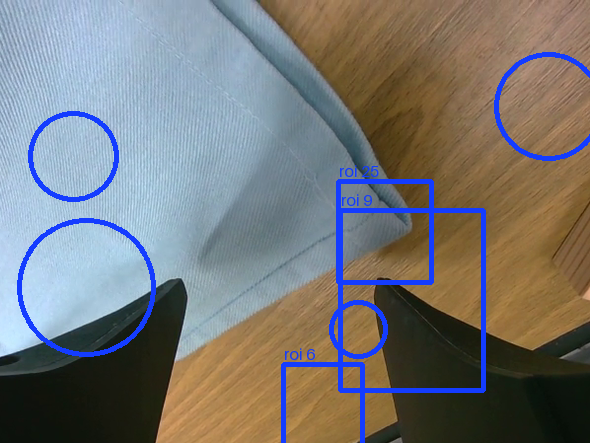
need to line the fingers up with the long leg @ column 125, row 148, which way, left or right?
left
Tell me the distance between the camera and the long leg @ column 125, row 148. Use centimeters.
15.6 centimeters
